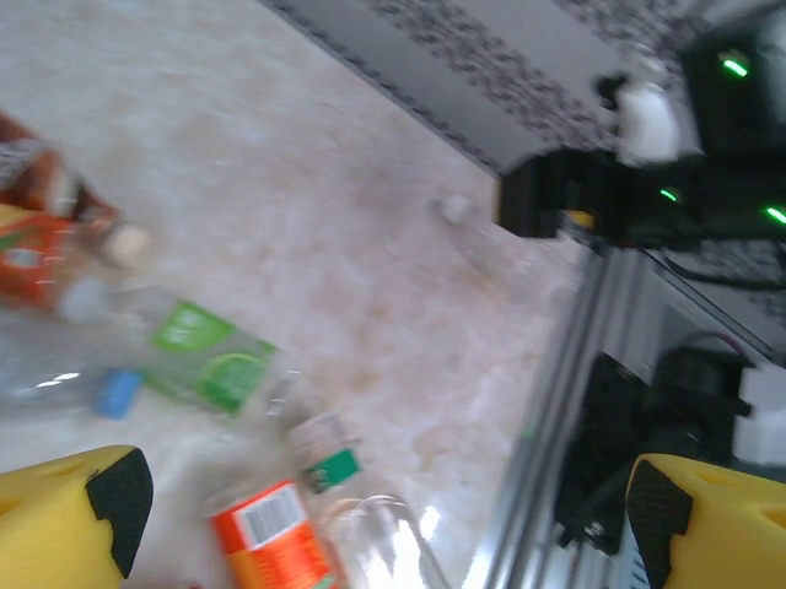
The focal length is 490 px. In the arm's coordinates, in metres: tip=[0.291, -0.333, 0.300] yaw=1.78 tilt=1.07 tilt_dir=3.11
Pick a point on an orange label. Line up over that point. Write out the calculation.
Orange label: at (268, 540)
Where the gripper would land: (224, 555)
Gap right in the picture ~ 0.021 m
Gap up in the picture ~ 0.008 m
Picture right, in the arm's axes = (cos(yaw), sin(yaw)) = (cos(1.78), sin(1.78)) = (-0.208, 0.978)
Picture up, in the arm's axes = (-sin(yaw), cos(yaw)) = (-0.978, -0.208)
Move = gap right * picture right + gap up * picture up = 0.021 * (-0.208, 0.978) + 0.008 * (-0.978, -0.208) = (-0.012, 0.019) m
Target = tip + move = (0.291, -0.333) + (-0.012, 0.019) = (0.279, -0.314) m
Length of the move = sqrt((-0.012)**2 + 0.019**2) = 0.022 m
Lined up to begin with (within 0.02 m)? 0.022 >= 0.02, so no
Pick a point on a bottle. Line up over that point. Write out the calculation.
Bottle: at (44, 266)
Where the gripper would land: (224, 555)
Gap right in the picture ~ -0.140 m
Gap up in the picture ~ 0.153 m
Picture right, in the arm's axes = (cos(yaw), sin(yaw)) = (cos(1.78), sin(1.78)) = (-0.208, 0.978)
Picture up, in the arm's axes = (-sin(yaw), cos(yaw)) = (-0.978, -0.208)
Move = gap right * picture right + gap up * picture up = -0.140 * (-0.208, 0.978) + 0.153 * (-0.978, -0.208) = (-0.121, -0.169) m
Target = tip + move = (0.291, -0.333) + (-0.121, -0.169) = (0.170, -0.502) m
Length of the move = sqrt((-0.121)**2 + (-0.169)**2) = 0.208 m
Lined up to begin with (within 0.02 m)? 0.208 >= 0.02, so no
